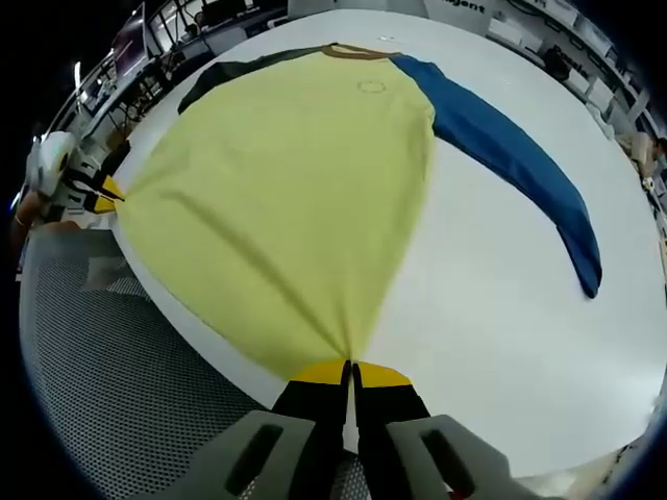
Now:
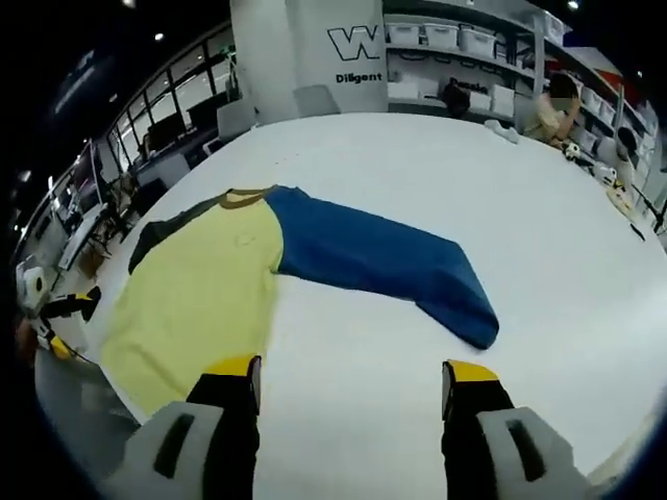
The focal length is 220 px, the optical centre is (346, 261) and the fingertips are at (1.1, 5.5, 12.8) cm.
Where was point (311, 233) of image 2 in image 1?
[460, 109]
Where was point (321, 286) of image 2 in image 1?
[479, 165]
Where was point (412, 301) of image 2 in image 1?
[553, 222]
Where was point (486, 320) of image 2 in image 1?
[596, 271]
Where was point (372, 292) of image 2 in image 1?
[524, 194]
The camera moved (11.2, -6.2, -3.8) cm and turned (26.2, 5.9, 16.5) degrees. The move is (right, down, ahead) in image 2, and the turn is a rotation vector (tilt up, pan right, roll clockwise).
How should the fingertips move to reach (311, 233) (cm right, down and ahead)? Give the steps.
Same point in image 1: (460, 109)
Lens distortion: too large to triangulate
Depth by eye ≈ 28.8 cm
Right of the camera = (x - centre x) · depth / focal length = (311 - 346) · 28.8 / 220 = -4.6 cm
Down from the camera = (y - centre y) · depth / focal length = (233 - 261) · 28.8 / 220 = -3.7 cm
Offset = (right, down, depth) - fingertips = (-4.6, -3.7, 28.8) - (1.1, 5.5, 12.8) = (-5.7, -9.2, 16.0) cm
Between the fingers? no
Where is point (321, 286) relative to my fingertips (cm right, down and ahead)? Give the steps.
Same point in image 1: (479, 165)
Lens distortion: too large to triangulate
Depth by eye ≈ 23.6 cm
Right of the camera = (x - centre x) · depth / focal length = (321 - 346) · 23.6 / 220 = -2.7 cm
Down from the camera = (y - centre y) · depth / focal length = (286 - 261) · 23.6 / 220 = 2.7 cm
Offset = (right, down, depth) - fingertips = (-2.7, 2.7, 23.6) - (1.1, 5.5, 12.8) = (-3.8, -2.8, 10.8) cm
Between the fingers? no
